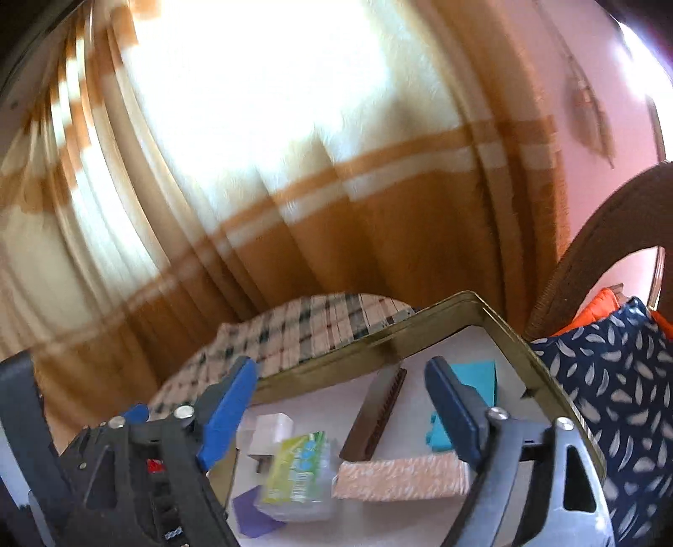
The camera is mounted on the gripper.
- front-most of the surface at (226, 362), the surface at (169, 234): the surface at (226, 362)
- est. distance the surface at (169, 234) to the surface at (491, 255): 72.4 centimetres
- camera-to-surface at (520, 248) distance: 31.4 centimetres
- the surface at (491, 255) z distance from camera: 36.7 centimetres
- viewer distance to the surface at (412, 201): 40.9 centimetres
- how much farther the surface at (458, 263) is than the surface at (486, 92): 23.8 centimetres
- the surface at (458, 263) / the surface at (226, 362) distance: 46.4 centimetres
